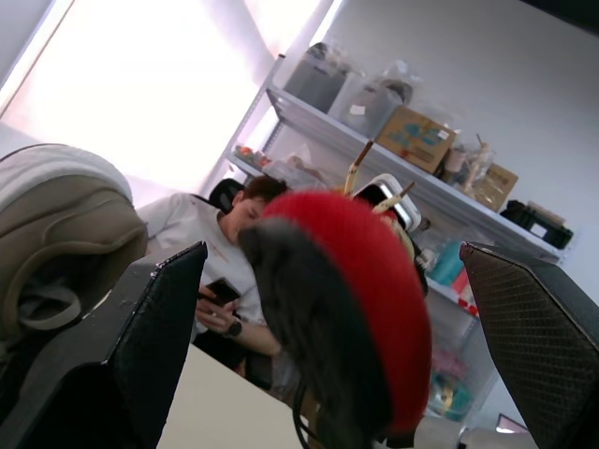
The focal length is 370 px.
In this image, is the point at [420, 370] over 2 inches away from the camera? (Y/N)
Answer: Y
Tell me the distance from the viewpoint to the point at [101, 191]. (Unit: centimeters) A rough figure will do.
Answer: Maybe 21 centimeters.
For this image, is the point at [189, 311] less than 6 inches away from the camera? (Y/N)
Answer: Y
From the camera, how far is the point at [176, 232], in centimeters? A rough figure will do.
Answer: The camera is 104 centimeters from the point at [176, 232].
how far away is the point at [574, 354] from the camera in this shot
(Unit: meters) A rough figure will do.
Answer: About 0.06 meters.
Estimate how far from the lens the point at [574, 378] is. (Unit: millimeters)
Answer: Depth: 61 millimeters.
